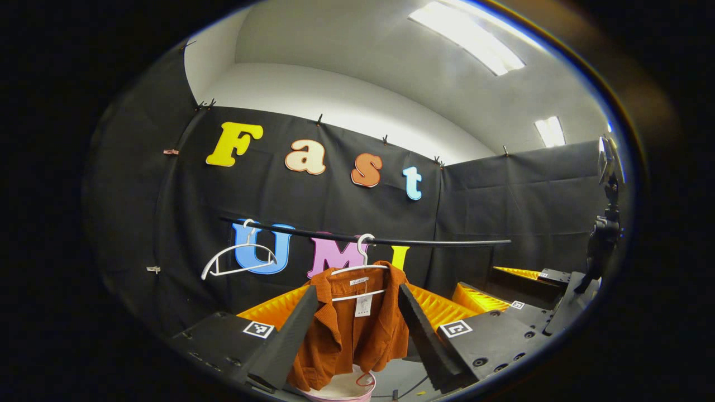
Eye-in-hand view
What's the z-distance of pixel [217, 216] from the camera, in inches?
Somewhere near 27.2 in.
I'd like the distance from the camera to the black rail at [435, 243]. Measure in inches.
15.6 in.
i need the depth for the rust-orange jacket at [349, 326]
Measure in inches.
It's 15.8 in away.
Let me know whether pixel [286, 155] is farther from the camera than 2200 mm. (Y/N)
N
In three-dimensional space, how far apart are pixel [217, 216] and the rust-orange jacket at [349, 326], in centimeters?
Approximately 81.0 cm.
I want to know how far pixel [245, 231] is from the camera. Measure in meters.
Its depth is about 0.740 m.
